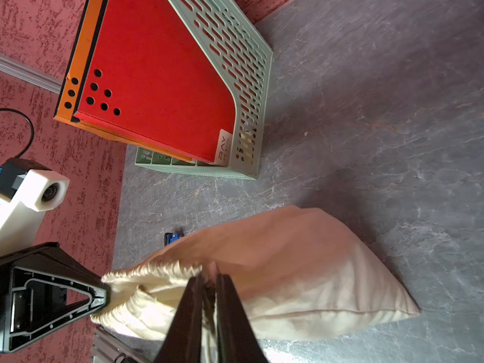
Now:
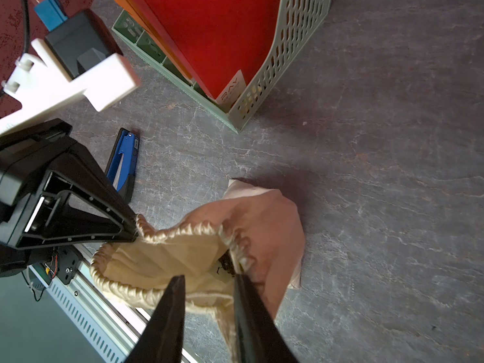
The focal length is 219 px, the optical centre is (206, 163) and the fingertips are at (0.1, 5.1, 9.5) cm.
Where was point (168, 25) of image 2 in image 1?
[143, 132]
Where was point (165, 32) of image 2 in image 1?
[145, 137]
